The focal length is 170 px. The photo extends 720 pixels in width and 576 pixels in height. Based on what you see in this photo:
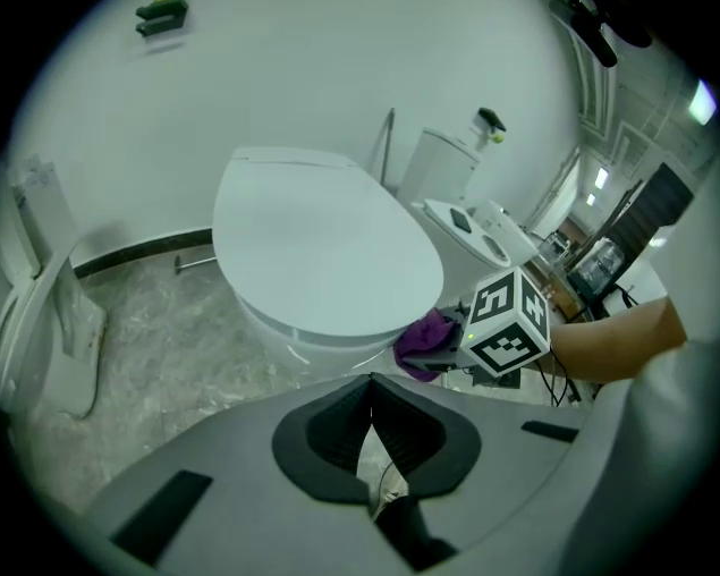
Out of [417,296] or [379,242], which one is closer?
[417,296]

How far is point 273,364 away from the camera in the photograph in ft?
1.700

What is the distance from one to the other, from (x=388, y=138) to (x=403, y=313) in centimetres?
95.1

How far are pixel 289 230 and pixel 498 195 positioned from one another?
2.219 meters

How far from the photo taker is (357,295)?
199mm

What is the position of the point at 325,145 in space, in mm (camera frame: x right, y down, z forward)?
(-167, -683, 682)

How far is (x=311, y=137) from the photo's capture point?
2.056 ft

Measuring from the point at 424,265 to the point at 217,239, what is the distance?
0.984ft

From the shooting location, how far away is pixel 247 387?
44.8 cm

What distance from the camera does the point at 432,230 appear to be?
0.663 meters

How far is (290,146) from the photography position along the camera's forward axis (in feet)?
2.051

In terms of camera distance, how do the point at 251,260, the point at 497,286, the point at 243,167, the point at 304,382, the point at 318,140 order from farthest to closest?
the point at 318,140 → the point at 304,382 → the point at 243,167 → the point at 251,260 → the point at 497,286

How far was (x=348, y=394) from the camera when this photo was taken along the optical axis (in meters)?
0.080

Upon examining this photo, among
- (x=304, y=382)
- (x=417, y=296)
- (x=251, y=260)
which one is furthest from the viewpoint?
(x=304, y=382)

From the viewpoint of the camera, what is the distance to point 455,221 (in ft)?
2.065

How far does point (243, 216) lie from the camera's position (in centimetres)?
21.7

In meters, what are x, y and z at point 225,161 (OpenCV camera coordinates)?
(-0.591, -0.552, 0.540)

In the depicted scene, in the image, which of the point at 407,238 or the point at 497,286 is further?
the point at 407,238

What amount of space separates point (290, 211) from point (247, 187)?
0.121 meters

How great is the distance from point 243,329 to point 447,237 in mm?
850

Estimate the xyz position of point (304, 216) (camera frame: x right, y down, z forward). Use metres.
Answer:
(-0.089, -0.115, 0.257)

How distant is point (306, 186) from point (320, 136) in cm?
58.6

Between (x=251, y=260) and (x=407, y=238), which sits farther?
(x=407, y=238)
